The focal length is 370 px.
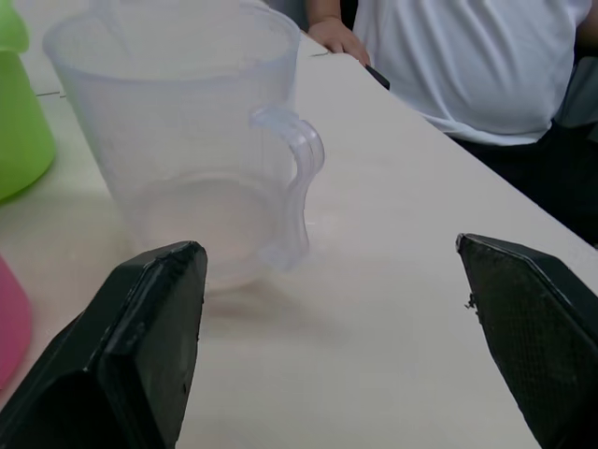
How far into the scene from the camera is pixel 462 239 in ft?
0.334

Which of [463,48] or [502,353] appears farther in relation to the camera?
[463,48]

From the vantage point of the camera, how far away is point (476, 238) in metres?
0.095

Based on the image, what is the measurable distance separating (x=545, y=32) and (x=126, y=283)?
813mm

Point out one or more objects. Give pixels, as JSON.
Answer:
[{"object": "cup", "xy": [188, 139]}]

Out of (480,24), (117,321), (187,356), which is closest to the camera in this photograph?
(117,321)

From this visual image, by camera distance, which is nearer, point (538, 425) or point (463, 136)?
point (538, 425)

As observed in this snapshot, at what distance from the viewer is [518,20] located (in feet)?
2.084

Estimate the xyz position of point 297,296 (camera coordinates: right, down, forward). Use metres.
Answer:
(-0.001, 0.034, 0.168)

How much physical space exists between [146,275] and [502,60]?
2.535 feet

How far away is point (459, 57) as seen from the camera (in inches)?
26.20

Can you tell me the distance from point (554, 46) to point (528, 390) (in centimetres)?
79.0

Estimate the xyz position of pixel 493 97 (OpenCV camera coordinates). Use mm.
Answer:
(372, -239, 691)

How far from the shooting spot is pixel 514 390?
0.075 m

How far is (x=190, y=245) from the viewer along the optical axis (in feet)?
0.300

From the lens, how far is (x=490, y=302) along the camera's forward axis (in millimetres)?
83

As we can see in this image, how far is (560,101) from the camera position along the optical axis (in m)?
0.715

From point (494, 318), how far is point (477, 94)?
28.74 inches
